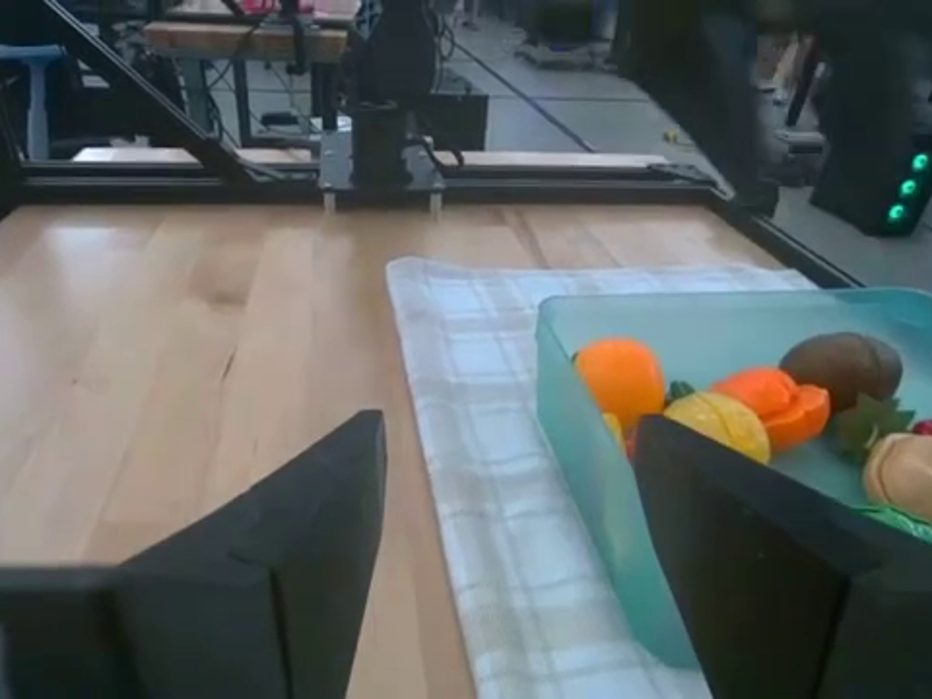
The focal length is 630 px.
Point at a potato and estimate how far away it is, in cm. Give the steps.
Position in the image: (845, 362)
Opposite edges: (797, 382), (897, 355)
Size in pixels = √((897 - 797)² + (382 - 355)²) = 104 px
Actual size ≈ 5.4 cm
Depth = focal length · actual size / size in pixels = 630 · 5.4 / 104 = 32.7 cm
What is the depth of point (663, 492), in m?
0.094
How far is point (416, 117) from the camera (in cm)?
61.0
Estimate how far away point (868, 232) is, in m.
2.977
